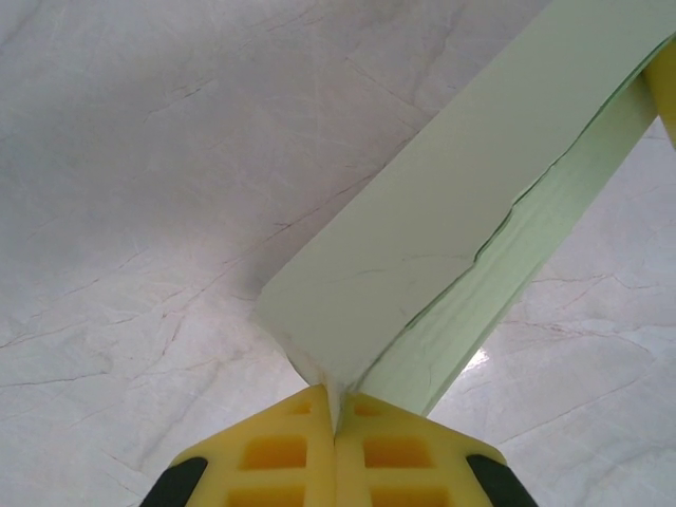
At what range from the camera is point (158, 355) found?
8.05 inches

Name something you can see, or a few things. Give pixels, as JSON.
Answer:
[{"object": "green paper box", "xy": [423, 244]}]

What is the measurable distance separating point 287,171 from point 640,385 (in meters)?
0.252

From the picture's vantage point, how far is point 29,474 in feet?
0.643

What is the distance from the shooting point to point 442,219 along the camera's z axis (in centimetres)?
9.6

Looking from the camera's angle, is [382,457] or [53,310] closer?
[382,457]

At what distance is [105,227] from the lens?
0.198 m

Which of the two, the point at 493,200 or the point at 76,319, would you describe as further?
the point at 76,319

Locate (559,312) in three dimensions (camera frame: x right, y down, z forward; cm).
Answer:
(13.4, 3.4, 24.3)

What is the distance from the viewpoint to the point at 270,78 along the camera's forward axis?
0.209 m

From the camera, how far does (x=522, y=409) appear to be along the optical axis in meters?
0.241

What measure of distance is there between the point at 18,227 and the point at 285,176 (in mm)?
127

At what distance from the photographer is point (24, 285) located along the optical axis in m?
0.193

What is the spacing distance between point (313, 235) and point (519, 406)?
157mm

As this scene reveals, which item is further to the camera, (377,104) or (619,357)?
(619,357)

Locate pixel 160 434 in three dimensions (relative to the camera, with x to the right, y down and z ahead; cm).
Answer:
(-8.6, 9.0, 20.6)

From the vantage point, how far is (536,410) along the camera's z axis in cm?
24.3
